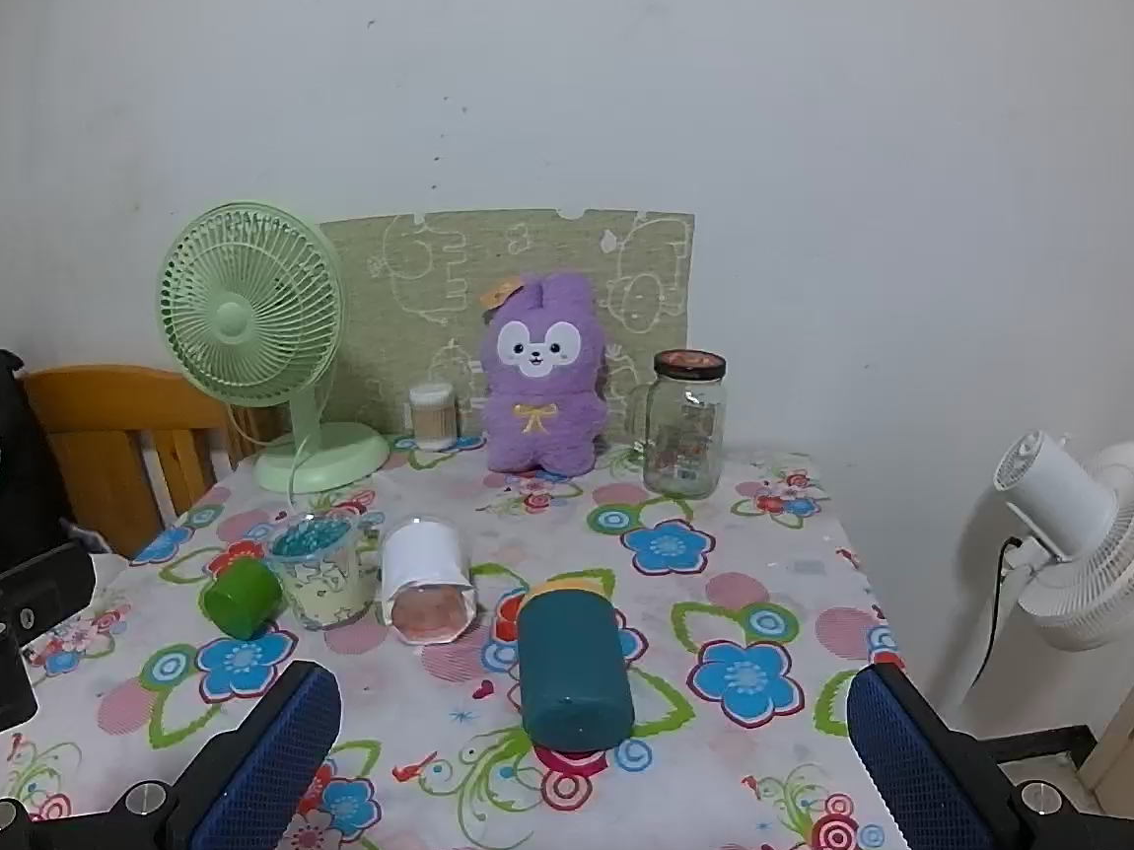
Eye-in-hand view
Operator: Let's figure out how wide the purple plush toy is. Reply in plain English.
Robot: Something like 12.4 centimeters.
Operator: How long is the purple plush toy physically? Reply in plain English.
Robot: 22.2 centimeters or so.
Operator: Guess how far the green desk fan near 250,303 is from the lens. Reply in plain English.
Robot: Close to 49.9 centimeters.
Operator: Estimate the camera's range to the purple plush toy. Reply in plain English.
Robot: Looks like 64.9 centimeters.
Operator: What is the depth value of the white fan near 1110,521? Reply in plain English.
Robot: 53.9 centimeters, roughly.
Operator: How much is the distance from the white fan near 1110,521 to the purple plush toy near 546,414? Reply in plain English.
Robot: They're about 69.7 centimeters apart.
